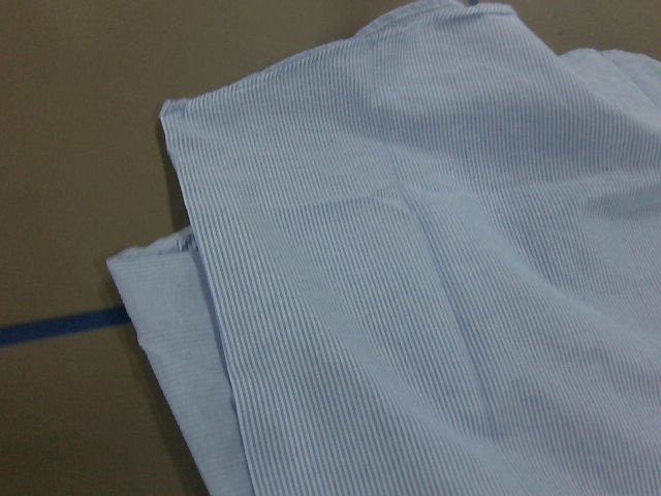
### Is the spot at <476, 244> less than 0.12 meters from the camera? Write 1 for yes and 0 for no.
0

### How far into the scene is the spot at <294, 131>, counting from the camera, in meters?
0.290

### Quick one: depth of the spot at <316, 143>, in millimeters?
290

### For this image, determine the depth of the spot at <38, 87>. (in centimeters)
28.5

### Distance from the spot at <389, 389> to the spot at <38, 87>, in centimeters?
26.6

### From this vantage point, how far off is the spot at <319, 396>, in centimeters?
22.4

